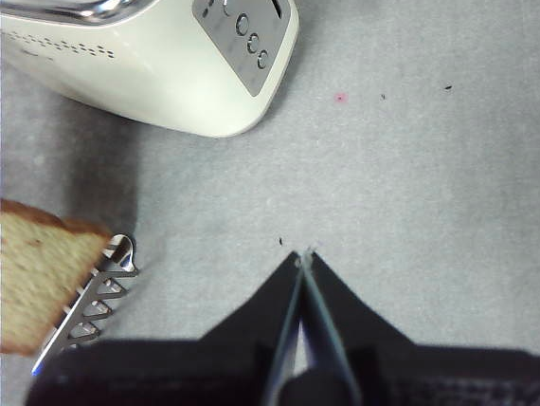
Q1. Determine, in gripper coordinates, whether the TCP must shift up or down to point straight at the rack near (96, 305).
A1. down

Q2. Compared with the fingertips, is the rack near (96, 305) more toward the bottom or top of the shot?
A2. bottom

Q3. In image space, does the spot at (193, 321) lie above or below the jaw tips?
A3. below

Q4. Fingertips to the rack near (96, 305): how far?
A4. 0.295 meters

